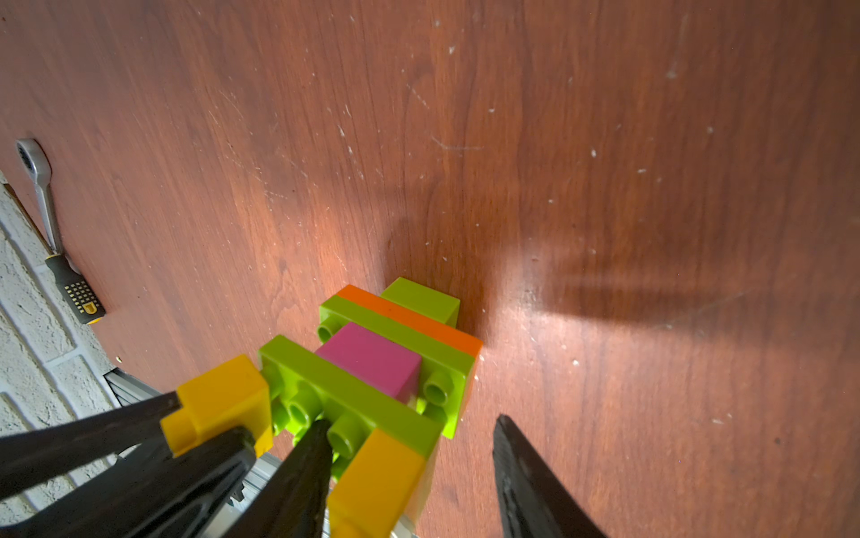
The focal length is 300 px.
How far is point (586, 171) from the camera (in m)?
0.09
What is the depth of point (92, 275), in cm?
38.2
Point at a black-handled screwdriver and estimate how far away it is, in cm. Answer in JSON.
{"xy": [79, 296], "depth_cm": 40.0}
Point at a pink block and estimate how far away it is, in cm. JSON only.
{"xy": [365, 353], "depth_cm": 10.0}
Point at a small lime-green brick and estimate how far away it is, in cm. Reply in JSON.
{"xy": [407, 294], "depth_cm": 13.3}
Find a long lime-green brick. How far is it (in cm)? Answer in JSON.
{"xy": [291, 363], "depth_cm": 9.2}
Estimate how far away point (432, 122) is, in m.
0.11
